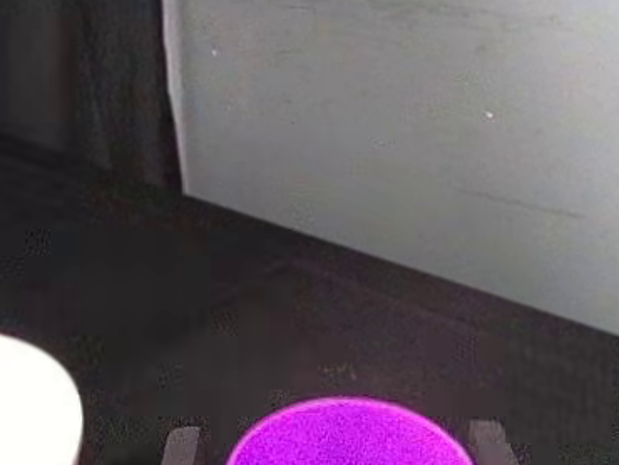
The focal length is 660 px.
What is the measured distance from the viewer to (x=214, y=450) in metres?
0.294

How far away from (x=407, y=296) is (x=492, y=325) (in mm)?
54

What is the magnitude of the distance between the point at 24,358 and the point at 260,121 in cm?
69.3

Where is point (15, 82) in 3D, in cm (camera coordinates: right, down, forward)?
(-39.0, -19.9, 85.3)

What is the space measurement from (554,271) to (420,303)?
1.166 ft

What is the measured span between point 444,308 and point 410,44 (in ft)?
1.334

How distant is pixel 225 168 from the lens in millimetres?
959

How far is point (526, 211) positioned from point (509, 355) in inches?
14.72

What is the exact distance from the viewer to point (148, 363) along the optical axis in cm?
35.3

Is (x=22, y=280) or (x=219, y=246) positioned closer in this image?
(x=22, y=280)

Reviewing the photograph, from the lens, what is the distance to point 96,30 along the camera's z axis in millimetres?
870

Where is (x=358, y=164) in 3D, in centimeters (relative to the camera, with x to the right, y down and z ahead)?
(6.0, -8.4, 81.2)

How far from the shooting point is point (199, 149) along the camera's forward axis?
38.60 inches

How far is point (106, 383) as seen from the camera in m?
0.338

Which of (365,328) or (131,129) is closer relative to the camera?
(365,328)

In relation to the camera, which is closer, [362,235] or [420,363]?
[420,363]

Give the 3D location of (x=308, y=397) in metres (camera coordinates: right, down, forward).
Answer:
(-0.001, 0.081, 0.328)

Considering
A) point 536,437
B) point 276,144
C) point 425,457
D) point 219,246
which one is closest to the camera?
point 425,457

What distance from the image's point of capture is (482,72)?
679 millimetres

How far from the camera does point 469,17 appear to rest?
0.668m

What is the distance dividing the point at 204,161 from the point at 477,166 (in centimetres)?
43.1

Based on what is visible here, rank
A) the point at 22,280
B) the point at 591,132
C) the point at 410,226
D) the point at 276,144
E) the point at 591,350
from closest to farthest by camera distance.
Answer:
the point at 591,350, the point at 22,280, the point at 591,132, the point at 410,226, the point at 276,144

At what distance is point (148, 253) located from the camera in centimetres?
46.9
